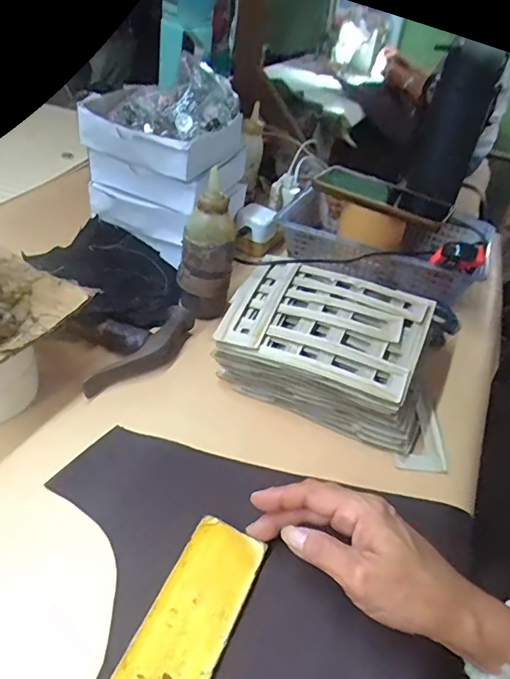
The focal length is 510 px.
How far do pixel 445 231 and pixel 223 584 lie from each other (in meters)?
0.52

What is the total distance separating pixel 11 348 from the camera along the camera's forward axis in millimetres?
355

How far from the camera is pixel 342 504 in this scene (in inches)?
11.92

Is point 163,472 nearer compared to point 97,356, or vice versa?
point 163,472

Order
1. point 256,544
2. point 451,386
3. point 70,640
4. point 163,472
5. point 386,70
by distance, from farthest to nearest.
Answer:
point 386,70, point 451,386, point 163,472, point 256,544, point 70,640

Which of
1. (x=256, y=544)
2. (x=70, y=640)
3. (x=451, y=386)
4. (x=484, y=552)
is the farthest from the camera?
(x=484, y=552)

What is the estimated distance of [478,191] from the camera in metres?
1.63

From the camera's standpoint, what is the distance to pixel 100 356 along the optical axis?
17.89 inches

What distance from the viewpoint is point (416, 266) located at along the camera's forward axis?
0.55m

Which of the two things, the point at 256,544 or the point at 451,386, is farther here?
the point at 451,386

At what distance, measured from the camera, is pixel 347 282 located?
0.50 metres

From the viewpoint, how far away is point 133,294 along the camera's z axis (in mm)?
525

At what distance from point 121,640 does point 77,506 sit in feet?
0.31

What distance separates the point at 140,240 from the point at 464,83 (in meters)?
0.41

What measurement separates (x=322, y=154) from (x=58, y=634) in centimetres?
136.8

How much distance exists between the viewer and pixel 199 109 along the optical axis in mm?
521

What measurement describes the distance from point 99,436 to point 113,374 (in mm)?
60

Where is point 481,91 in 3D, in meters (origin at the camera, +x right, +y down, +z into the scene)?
(0.256, -0.281, 0.574)

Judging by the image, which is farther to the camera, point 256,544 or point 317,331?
point 317,331

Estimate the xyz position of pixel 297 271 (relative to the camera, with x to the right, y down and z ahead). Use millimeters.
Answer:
(43, -69, 514)

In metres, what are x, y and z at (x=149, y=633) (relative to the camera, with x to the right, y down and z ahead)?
(-0.059, 0.164, 0.284)

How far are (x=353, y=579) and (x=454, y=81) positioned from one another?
1.846 ft

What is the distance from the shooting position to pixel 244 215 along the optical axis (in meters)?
0.61
